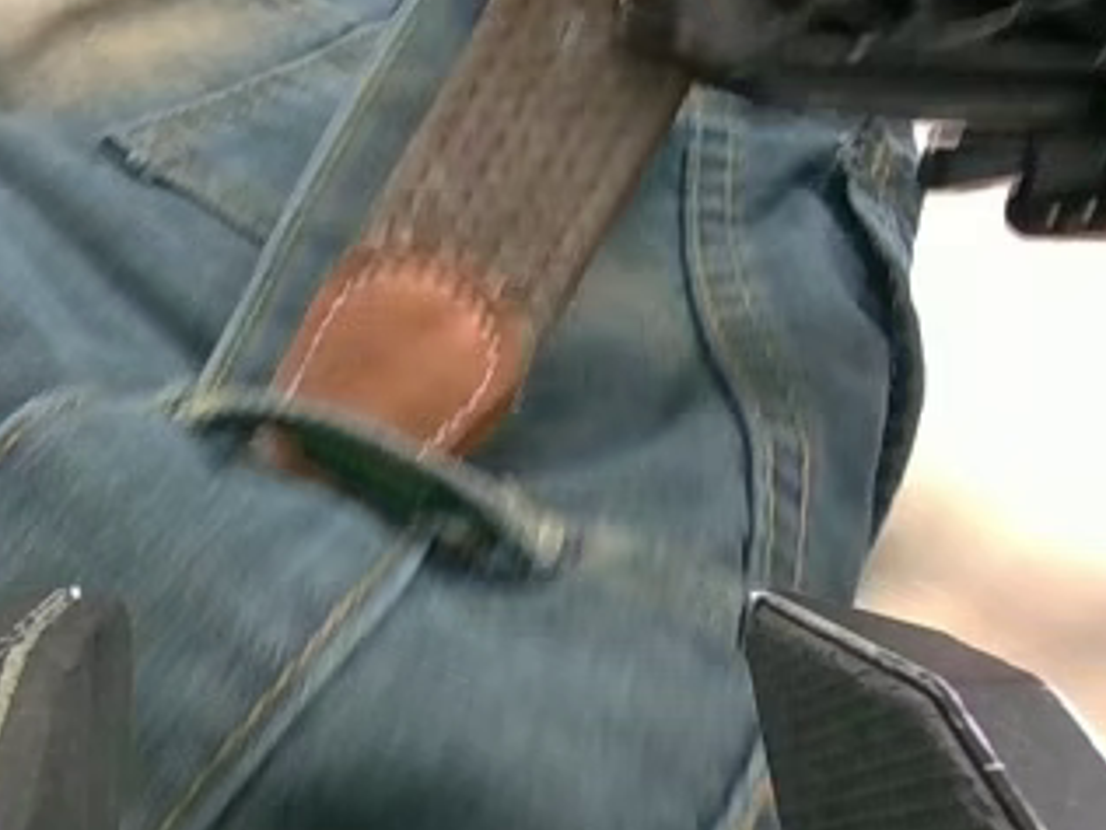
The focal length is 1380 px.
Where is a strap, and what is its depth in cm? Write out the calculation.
Pixel: (544, 127)
Opposite edges: (454, 75), (642, 168)
Size in the image = sqrt((642 - 454)**2 + (168 - 75)**2) = 210 px
Actual size ~ 3.4 cm
Depth = focal length * actual size / size in the image = 1380 * 3.4 / 210 = 22.3 cm
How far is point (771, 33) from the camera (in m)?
0.20
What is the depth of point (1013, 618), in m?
0.24
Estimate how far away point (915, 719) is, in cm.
7.4
